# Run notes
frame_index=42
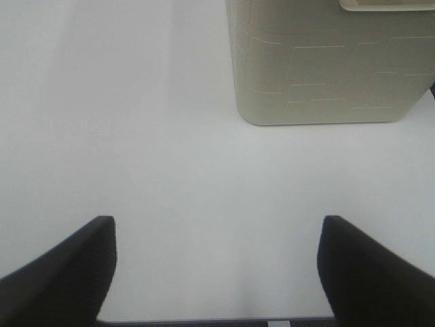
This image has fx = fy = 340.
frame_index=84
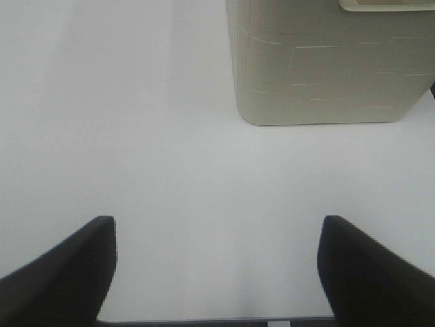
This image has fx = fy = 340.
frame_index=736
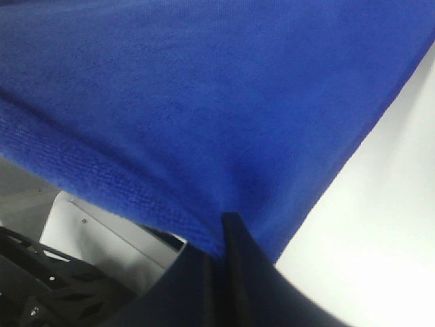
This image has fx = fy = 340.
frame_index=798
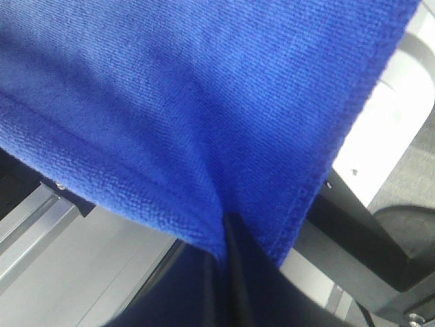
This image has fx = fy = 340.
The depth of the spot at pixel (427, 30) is 0.321 m.
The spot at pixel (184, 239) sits 0.097 m from the camera.
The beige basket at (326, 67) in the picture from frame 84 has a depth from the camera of 0.329 m.
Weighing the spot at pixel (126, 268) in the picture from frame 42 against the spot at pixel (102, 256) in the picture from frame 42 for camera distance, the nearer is the spot at pixel (102, 256) in the picture from frame 42.
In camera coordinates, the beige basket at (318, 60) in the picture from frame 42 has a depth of 0.320 m.
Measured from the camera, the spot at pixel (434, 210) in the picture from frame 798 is 1.182 m away.
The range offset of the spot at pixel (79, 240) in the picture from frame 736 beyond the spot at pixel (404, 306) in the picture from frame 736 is 0.348 m.
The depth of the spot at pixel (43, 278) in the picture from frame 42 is 0.077 m.
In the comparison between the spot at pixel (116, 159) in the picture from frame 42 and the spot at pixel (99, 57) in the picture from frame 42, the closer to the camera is the spot at pixel (116, 159) in the picture from frame 42.
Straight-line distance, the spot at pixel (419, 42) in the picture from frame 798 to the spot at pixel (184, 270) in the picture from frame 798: 0.340 m.
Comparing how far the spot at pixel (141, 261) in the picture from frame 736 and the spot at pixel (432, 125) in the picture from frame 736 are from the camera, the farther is the spot at pixel (141, 261) in the picture from frame 736.
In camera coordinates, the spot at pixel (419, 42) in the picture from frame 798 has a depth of 0.324 m.
